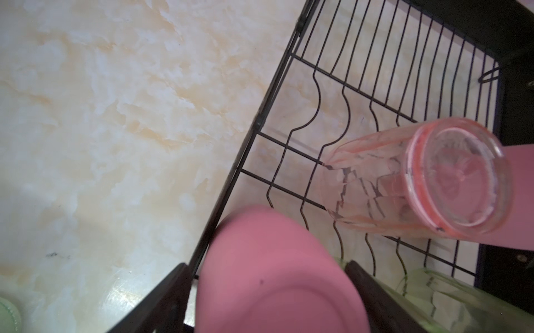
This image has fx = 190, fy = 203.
> Teleop check — nudging the hand 9 cm forward, would it still be short of the black dish rack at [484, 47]?
Yes
> How should the TCP move vertically in its camera image, up or down, to point straight at the black dish rack? Answer in a sentence.
Pointing the TCP at the black dish rack means moving it in the image up.
> How distant is the pink cup at [273, 285] from the gripper fingertips? A rough figure will do. Answer in a sentence.
The distance separating the pink cup at [273, 285] from the fingertips is 4 cm.
